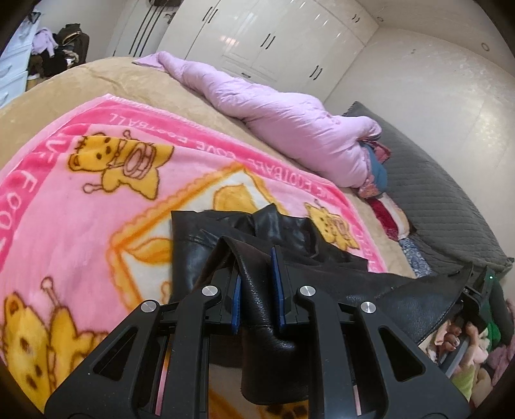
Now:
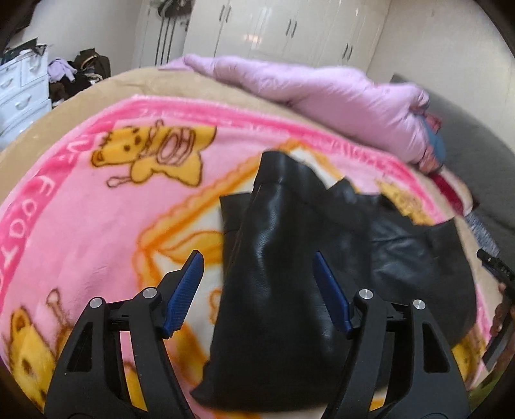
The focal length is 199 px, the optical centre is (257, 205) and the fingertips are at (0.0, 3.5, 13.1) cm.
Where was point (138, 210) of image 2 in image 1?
[108, 216]
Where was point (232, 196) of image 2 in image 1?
[180, 212]
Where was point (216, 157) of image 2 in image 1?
[171, 174]
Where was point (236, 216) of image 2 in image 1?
[183, 229]
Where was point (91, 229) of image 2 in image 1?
[73, 227]
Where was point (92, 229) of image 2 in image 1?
[73, 227]
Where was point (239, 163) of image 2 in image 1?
[188, 182]
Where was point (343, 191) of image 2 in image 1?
[268, 216]
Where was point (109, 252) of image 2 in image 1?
[89, 248]
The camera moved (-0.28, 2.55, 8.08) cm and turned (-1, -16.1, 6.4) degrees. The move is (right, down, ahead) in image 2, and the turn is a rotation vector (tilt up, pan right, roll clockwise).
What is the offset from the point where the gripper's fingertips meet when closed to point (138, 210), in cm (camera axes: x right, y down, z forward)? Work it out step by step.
Match in image 1: (108, 216)
Lens distortion: too large to triangulate
Estimated depth ≈ 20.2 cm
Right of the camera ≈ -13.9 cm
Down from the camera ≈ 0.6 cm
Offset = (right, down, depth) − fingertips = (-13.9, 0.6, 20.2) − (0.0, 3.5, 13.1) = (-13.9, -2.9, 7.1) cm
Would the fingertips close on that exact spot? no
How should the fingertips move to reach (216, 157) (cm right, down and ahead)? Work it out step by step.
Match in image 1: (171, 174)
Lens distortion: small
Without the rotation = (171, 174) rotated by (1, 16.1, -6.4) degrees = (229, 179)
Shift in y = 179 − 157 = 22 px
Pixels from centre = 179 − 205 = -26 px
Depth = (focal length × move down − pixels from centre × move ahead) / shift = (199 × 2.55 − (-26) × 8.08) / 22 = (507.45 − (-210.08)) / 22 = 717.53 / 22 = 32.6 cm
Right of the camera ≈ -6.9 cm
Down from the camera ≈ -8.2 cm
Offset = (right, down, depth) − fingertips = (-6.9, -8.2, 32.6) − (0.0, 3.5, 13.1) = (-6.9, -11.7, 19.5) cm
Would the fingertips close on that exact spot? no
